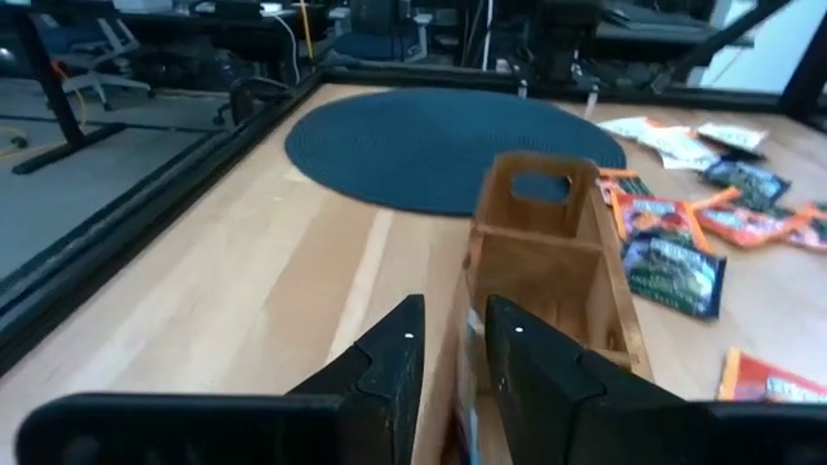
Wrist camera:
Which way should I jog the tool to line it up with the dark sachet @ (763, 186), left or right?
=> right
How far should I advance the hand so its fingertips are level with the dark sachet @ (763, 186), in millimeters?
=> Around 298 mm to go.
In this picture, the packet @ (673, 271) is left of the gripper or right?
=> The answer is right.
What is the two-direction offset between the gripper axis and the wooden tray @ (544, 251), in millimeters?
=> Aligning the claw with the wooden tray @ (544, 251) in the gripper frame takes 60 mm to the right and 31 mm down.
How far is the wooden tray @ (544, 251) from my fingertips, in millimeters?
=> The gap is 136 mm.
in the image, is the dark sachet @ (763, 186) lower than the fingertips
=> No.
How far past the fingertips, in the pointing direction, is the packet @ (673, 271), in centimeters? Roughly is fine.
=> 16 cm in the pointing direction.
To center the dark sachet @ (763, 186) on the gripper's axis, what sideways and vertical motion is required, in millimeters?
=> Move the gripper 323 mm to the right and 35 mm down.
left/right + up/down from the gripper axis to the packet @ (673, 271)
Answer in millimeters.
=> The alignment correction needed for the packet @ (673, 271) in the gripper's frame is 163 mm to the right and 63 mm down.
